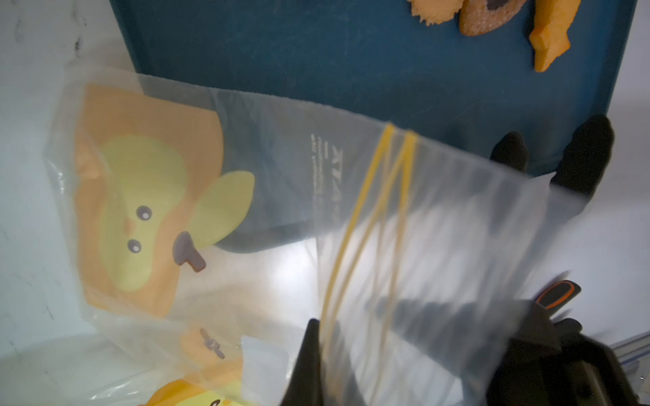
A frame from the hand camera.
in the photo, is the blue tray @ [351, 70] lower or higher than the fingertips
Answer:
Higher
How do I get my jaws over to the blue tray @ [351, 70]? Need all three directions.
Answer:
Right 1.9cm, up 9.3cm and forward 11.5cm
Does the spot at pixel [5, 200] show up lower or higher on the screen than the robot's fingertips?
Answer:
Higher
